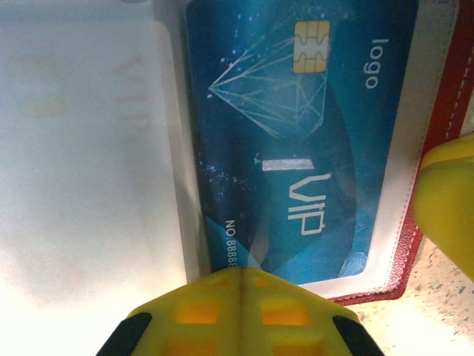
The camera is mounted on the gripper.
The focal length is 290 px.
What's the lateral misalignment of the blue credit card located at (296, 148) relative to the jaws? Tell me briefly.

Close to 0.014 m to the right.

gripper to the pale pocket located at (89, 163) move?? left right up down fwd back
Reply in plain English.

Roughly 0.038 m to the left, 0.044 m up and 0.003 m back.

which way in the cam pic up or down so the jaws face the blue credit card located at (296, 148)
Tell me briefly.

In the picture, up.

